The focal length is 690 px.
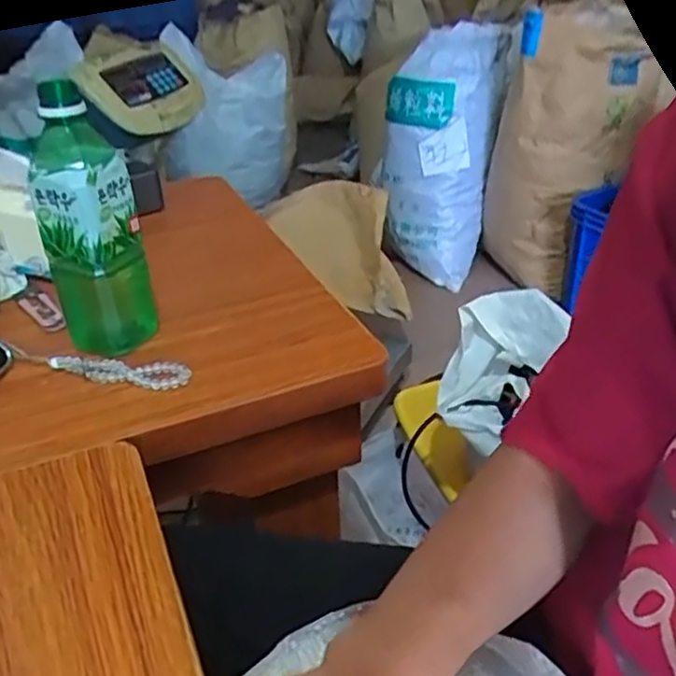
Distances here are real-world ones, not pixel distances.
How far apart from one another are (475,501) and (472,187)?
4.676 feet

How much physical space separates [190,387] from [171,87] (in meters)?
0.812

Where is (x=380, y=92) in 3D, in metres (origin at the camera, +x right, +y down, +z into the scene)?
(0.133, -0.769, 2.152)

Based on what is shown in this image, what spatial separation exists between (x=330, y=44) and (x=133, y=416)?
2482 mm

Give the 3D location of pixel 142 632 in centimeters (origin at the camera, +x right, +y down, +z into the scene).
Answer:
(-9.6, 14.5, 33.8)

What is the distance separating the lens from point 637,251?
290 mm

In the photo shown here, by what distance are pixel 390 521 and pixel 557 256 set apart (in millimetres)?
831

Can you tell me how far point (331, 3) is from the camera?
7.946 feet

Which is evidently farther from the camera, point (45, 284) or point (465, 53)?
point (465, 53)

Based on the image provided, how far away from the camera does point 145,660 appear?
32.5 cm

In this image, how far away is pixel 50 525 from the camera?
1.291 ft

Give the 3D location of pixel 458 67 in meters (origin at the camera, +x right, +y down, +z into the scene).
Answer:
(0.269, -0.601, 1.526)

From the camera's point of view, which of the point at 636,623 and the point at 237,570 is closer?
the point at 636,623

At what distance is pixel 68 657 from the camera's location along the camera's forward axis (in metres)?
0.326

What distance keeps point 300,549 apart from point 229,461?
0.284 ft

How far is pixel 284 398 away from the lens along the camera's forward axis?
506 millimetres

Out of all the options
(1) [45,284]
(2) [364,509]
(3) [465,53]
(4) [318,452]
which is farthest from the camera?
(3) [465,53]

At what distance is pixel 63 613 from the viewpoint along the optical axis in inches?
13.71

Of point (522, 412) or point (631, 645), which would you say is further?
point (522, 412)

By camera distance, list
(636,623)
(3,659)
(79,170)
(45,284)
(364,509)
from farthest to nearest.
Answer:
1. (364,509)
2. (45,284)
3. (79,170)
4. (3,659)
5. (636,623)

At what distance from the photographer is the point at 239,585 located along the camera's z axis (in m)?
0.477

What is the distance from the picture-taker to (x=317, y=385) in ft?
1.681

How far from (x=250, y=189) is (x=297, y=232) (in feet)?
1.106
